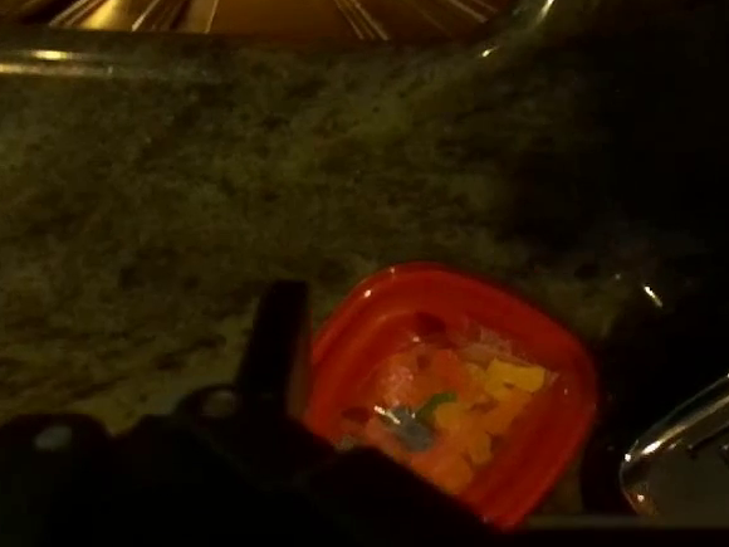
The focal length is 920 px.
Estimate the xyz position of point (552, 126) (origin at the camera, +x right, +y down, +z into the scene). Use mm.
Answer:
(93, -73, 450)

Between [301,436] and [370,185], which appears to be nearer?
[301,436]

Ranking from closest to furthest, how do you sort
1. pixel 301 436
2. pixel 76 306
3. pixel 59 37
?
1. pixel 301 436
2. pixel 59 37
3. pixel 76 306

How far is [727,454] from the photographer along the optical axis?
1.475 feet

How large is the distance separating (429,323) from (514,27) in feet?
0.494

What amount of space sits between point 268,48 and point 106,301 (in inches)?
5.80

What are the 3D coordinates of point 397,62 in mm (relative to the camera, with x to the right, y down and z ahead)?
(16, -100, 429)

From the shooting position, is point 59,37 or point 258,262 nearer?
point 59,37

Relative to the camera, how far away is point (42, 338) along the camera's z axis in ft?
1.509

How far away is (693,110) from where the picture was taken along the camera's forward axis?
45.6cm

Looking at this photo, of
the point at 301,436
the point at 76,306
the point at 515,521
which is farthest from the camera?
the point at 515,521

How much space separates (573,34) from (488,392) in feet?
0.606

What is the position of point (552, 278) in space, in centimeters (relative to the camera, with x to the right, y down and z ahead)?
(9.9, 0.2, 48.2)

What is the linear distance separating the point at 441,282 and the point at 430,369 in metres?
0.046

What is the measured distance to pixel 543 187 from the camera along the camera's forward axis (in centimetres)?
46.2

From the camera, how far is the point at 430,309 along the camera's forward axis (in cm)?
46.0

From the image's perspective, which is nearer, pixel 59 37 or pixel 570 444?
pixel 59 37

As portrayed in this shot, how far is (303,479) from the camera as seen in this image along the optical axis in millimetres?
95

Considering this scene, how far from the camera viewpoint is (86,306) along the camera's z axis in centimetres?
45.6

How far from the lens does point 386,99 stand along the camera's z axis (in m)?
0.434

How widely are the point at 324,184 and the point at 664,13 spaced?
0.600ft

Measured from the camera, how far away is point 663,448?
0.467 metres

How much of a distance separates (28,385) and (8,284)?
5.5cm
